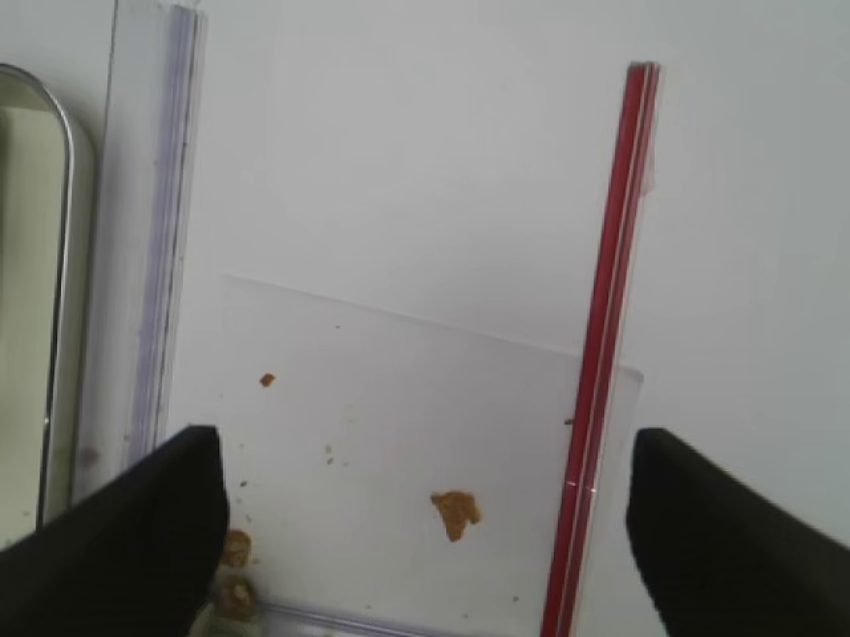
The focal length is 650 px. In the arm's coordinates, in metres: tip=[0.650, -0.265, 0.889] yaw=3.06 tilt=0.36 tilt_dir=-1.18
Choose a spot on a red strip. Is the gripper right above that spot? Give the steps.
Red strip: at (642, 78)
Where the gripper would land: (479, 371)
Gap right in the image ~ 0.054 m
Gap up in the image ~ 0.102 m
Image right, in the arm's axes = (cos(yaw), sin(yaw)) = (cos(3.06), sin(3.06)) = (-0.997, 0.082)
Image up, in the arm's axes = (-sin(yaw), cos(yaw)) = (-0.082, -0.997)
Move = gap right * image right + gap up * image up = 0.054 * (-0.997, 0.082) + 0.102 * (-0.082, -0.997) = (-0.062, -0.097) m
Target = tip + move = (0.650, -0.265) + (-0.062, -0.097) = (0.588, -0.362) m
Distance to move = sqrt((-0.062)**2 + (-0.097)**2) = 0.115 m
Lined up (within 0.02 m)? 0.115 >= 0.02, so no
